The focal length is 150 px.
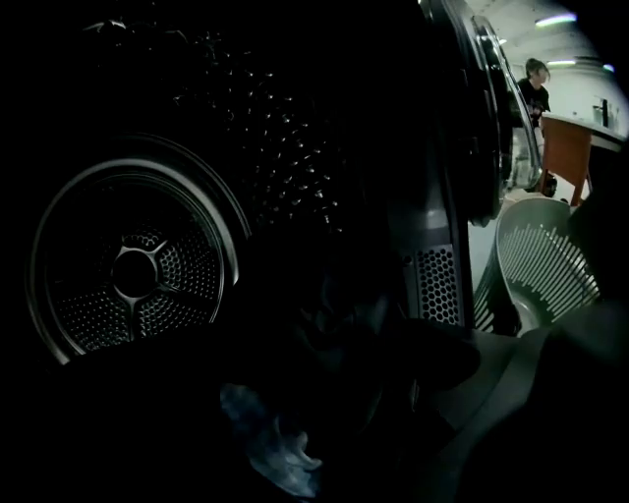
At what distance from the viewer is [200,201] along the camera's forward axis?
0.925 feet

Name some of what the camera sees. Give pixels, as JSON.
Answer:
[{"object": "clothes", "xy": [277, 452]}]
